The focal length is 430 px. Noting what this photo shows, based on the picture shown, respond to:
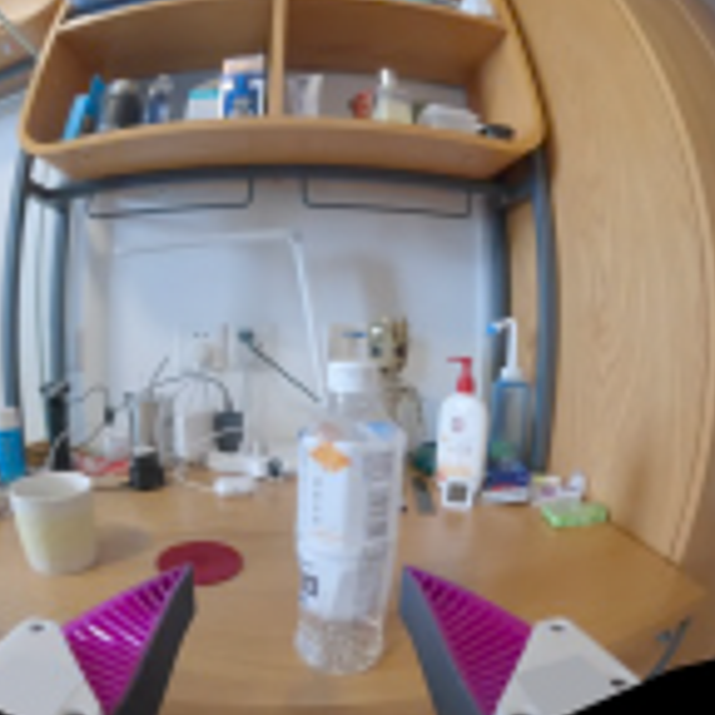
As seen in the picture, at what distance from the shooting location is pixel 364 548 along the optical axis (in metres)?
0.222

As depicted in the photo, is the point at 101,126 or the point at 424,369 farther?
the point at 424,369

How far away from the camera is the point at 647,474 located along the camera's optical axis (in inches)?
16.31

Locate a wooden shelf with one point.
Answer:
[270, 146]

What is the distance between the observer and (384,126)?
20.60 inches

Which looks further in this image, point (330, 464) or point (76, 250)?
point (76, 250)

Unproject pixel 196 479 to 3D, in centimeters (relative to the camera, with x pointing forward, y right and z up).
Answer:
(60.5, -24.1, -18.2)

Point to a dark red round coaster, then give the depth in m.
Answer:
[206, 568], 0.355 m

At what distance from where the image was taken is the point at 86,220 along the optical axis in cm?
70.3

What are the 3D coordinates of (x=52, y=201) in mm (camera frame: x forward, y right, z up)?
(586, -518, 295)

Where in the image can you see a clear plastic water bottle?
[350,518]

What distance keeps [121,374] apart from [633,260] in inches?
33.45

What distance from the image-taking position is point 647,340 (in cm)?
43.2

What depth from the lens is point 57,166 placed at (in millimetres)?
507

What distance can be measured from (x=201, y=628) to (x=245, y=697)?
0.085m

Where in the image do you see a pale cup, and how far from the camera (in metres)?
[52, 518], 0.287 metres

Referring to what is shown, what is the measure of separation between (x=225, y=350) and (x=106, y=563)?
47.0 centimetres

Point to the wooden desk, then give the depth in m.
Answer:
[230,692], 0.201 m

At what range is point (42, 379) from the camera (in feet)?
2.249

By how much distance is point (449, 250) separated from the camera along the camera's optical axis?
2.703ft

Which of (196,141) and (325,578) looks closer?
(325,578)

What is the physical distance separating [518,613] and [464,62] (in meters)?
0.889
